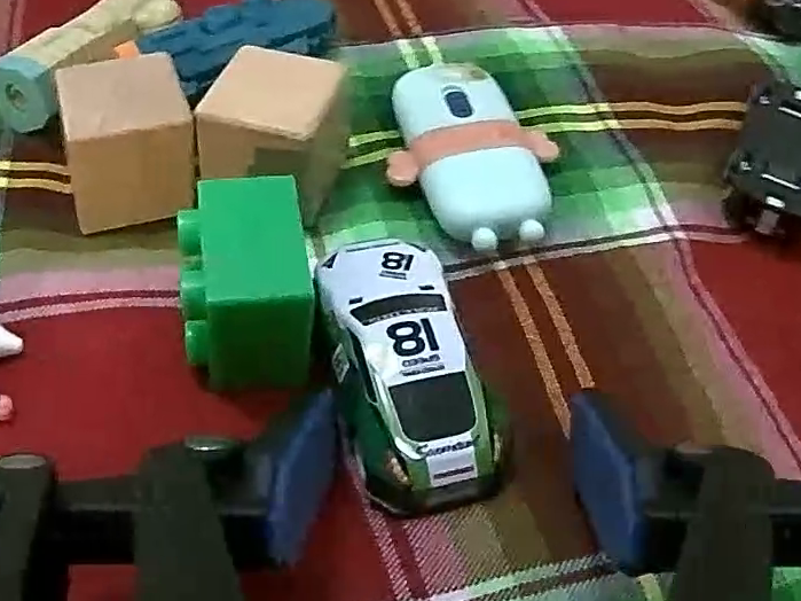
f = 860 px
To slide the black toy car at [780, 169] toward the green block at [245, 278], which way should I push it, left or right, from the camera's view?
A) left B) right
A
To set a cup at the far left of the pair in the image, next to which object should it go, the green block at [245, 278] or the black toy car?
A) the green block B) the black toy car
A
